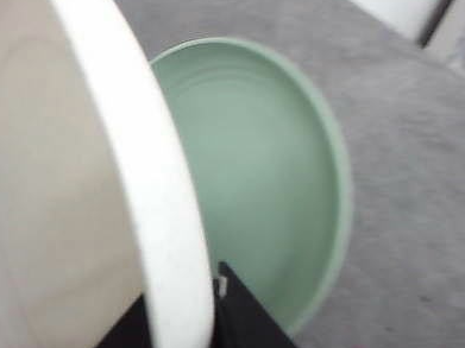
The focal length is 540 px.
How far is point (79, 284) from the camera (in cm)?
16.7
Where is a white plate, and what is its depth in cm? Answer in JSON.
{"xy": [51, 204], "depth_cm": 17.1}
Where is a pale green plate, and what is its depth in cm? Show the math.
Pixel: (259, 133)
Edges: (228, 38), (310, 315)
Apparent size = √((310 - 228)² + (315 - 38)²) = 289 px
Actual size ≈ 17.4 cm
Depth = focal length · actual size / apparent size = 540 · 17.4 / 289 = 32.5 cm
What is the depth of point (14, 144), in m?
0.181
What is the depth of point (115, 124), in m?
0.073
